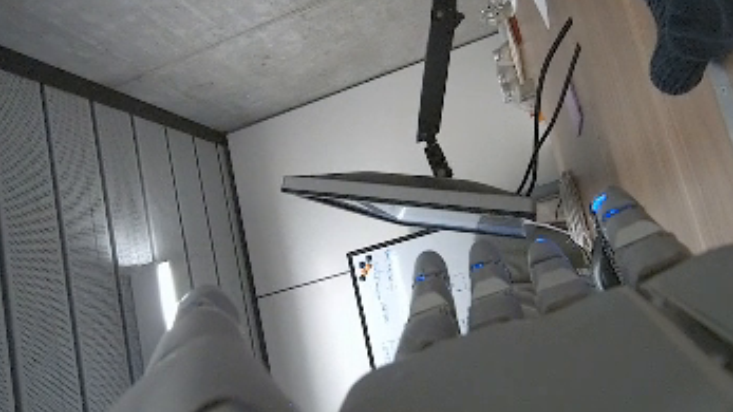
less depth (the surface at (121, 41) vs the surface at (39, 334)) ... The surface at (39, 334)
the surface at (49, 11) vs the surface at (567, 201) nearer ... The surface at (567, 201)
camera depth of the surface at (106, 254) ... 1.8 metres
